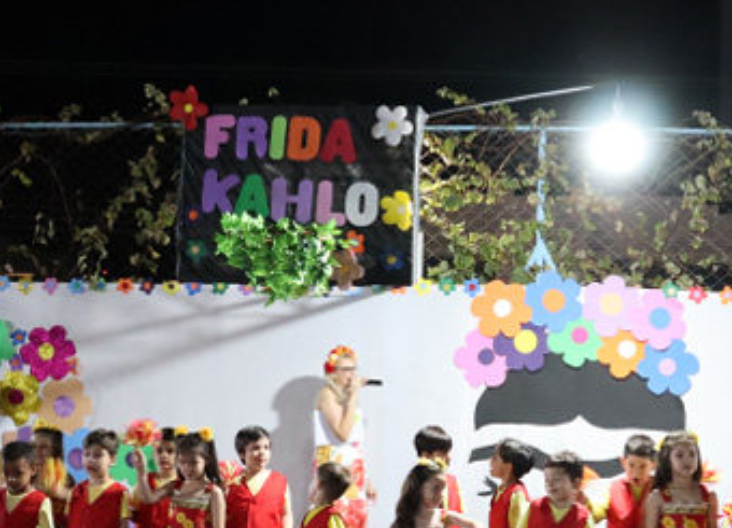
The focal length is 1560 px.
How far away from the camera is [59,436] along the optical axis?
9.35 meters

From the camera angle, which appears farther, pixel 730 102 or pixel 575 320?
pixel 730 102

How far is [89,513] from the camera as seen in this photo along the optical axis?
28.6ft

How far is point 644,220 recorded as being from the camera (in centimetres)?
1144

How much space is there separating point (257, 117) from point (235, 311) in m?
1.37

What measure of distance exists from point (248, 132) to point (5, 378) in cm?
238

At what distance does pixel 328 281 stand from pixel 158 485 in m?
2.47

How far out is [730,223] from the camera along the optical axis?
1859 cm

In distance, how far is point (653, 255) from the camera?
11.7 m

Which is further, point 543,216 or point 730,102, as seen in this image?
point 730,102

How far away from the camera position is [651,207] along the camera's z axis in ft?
46.6

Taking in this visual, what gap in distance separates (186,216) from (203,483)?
2.95 metres

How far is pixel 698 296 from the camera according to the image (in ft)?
34.7

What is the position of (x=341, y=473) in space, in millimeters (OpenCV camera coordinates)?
(-130, 1088, 8142)

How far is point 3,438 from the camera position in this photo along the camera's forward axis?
35.8 ft

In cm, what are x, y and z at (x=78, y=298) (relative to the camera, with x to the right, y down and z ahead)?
(-199, 25, 1111)

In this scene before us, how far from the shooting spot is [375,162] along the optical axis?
1095 cm

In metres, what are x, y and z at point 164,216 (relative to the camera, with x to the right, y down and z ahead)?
(-1.44, -0.33, 11.48)

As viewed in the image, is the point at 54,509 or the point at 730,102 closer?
the point at 54,509

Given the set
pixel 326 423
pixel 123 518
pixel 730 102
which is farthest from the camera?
pixel 730 102

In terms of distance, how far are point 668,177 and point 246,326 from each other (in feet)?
10.2

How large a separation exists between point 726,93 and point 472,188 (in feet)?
81.1

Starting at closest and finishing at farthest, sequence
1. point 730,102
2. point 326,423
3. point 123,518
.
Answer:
point 123,518
point 326,423
point 730,102
